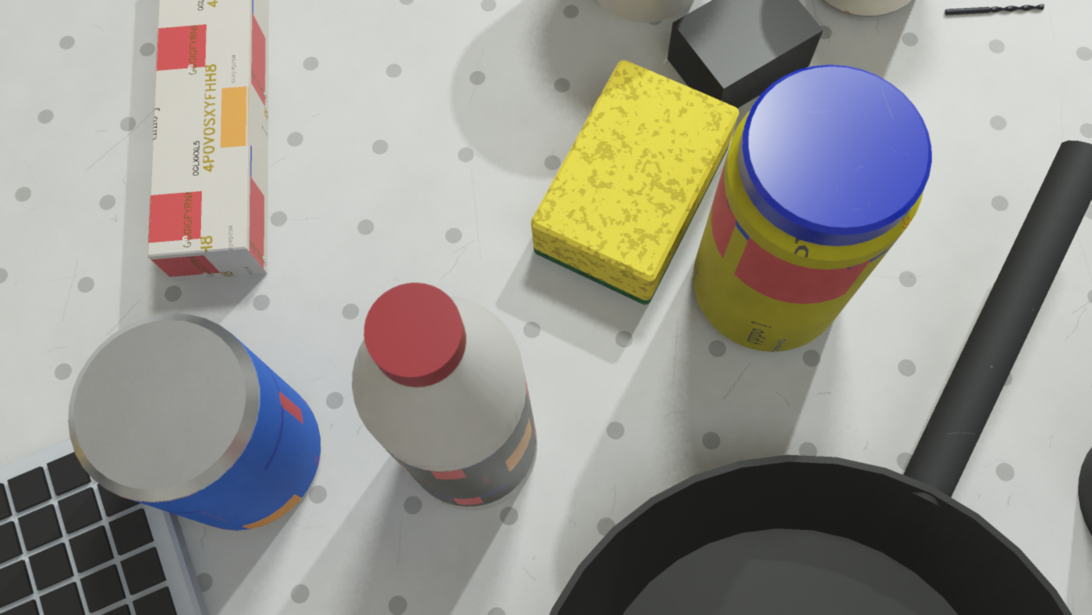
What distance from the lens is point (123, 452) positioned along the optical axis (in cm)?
39.3

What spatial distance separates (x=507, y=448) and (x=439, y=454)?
0.136 feet

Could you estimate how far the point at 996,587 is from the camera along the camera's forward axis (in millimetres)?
448

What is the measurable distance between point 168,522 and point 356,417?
97 mm

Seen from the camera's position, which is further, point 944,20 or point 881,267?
point 944,20

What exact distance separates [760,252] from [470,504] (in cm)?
17.4

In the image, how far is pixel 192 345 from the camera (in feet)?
1.331

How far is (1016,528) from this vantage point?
18.99 inches

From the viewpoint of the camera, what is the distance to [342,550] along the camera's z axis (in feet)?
1.601

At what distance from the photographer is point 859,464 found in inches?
17.66

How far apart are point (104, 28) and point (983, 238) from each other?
48.2 cm

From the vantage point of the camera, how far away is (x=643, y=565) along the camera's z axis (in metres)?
0.466

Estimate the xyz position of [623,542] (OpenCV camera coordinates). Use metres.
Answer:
(0.033, 0.101, 0.449)

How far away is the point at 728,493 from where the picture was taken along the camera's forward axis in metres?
0.459

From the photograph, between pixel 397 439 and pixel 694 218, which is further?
pixel 694 218

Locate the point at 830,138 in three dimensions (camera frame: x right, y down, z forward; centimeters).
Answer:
(10.3, -6.1, 37.9)

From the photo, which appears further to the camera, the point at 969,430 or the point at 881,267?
the point at 881,267

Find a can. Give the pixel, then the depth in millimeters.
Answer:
(193, 424), 396 millimeters
